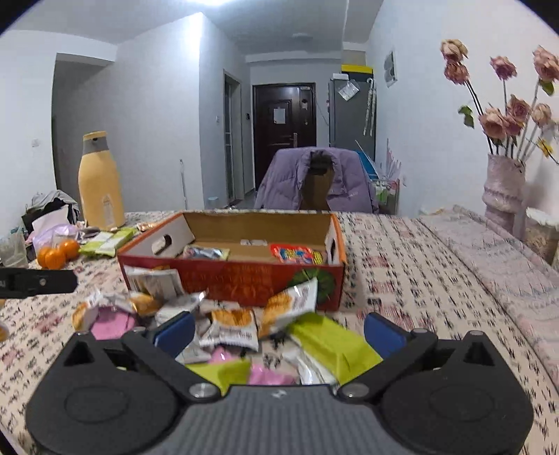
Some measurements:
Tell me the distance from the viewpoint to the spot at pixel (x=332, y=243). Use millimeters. approx. 439 mm
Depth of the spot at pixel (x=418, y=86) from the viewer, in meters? approx. 1.29 m
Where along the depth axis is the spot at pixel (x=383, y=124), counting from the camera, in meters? approx. 2.37 m
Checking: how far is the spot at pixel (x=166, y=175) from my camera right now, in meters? approx. 2.84 m
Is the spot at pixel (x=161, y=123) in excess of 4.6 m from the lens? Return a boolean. false
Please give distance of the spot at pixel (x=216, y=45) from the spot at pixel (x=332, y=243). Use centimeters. approx. 358 cm
